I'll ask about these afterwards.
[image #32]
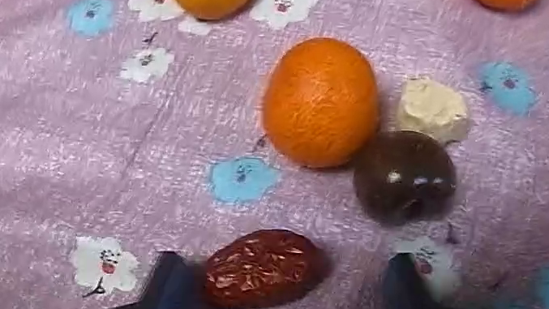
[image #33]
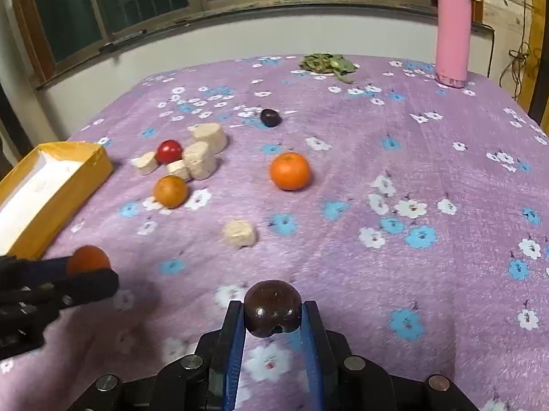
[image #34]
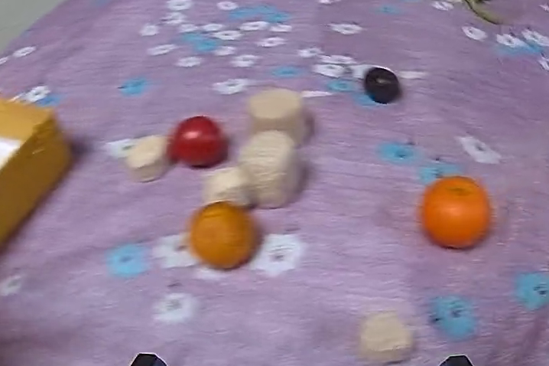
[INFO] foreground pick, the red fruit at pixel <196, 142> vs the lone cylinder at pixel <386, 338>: the lone cylinder
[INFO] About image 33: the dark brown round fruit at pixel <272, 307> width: 2.4 cm
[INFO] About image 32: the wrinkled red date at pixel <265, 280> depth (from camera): 11.5 cm
